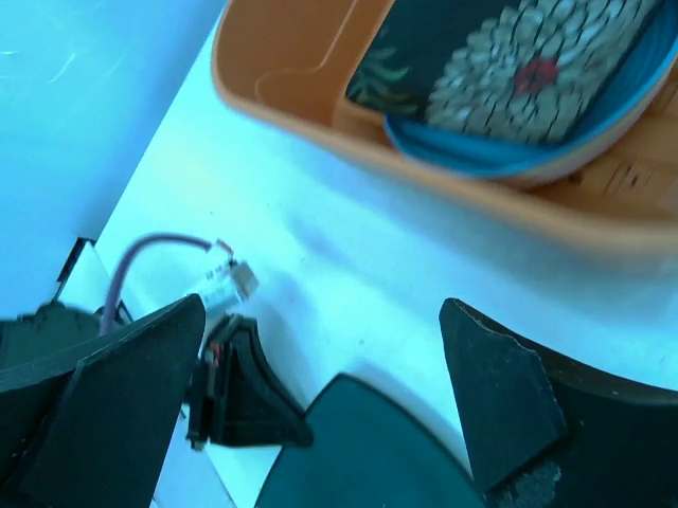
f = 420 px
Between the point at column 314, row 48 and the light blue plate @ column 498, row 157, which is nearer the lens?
the light blue plate @ column 498, row 157
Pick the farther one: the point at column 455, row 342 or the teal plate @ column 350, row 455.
the teal plate @ column 350, row 455
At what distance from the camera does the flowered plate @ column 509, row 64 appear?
about 26.6 cm
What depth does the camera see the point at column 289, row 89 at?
about 38.5 cm
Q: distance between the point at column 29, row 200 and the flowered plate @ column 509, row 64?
about 75.4 cm
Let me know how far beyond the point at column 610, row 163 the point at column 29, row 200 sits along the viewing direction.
about 40.0 cm
